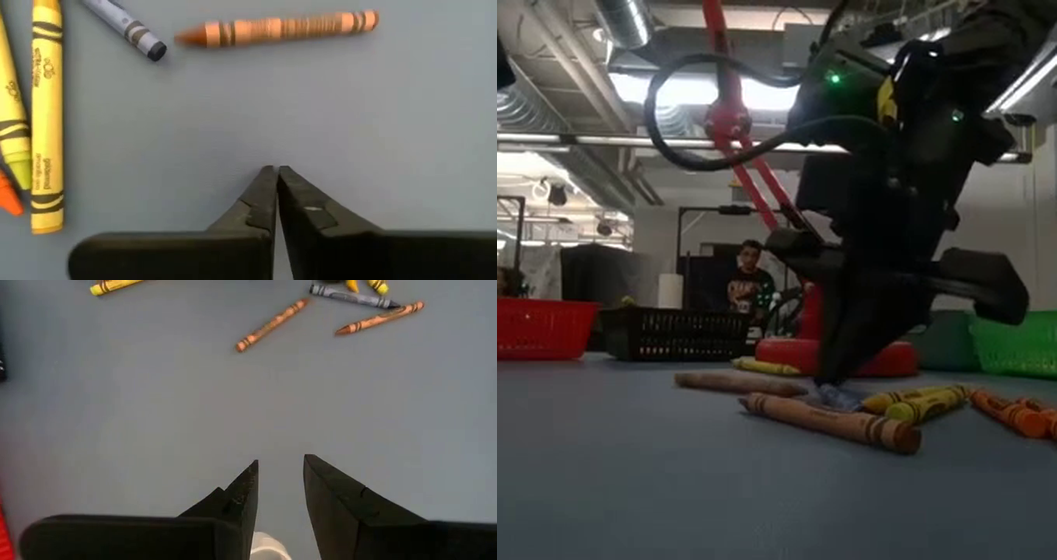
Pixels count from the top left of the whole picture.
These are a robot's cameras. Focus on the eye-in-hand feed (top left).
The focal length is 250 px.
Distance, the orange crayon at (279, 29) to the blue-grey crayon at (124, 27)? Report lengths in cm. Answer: 6.0 centimetres
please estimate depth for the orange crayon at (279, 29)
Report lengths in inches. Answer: 4.1 inches
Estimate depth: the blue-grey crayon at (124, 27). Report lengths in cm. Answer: 9.3 centimetres
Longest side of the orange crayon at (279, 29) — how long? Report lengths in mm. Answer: 89 millimetres
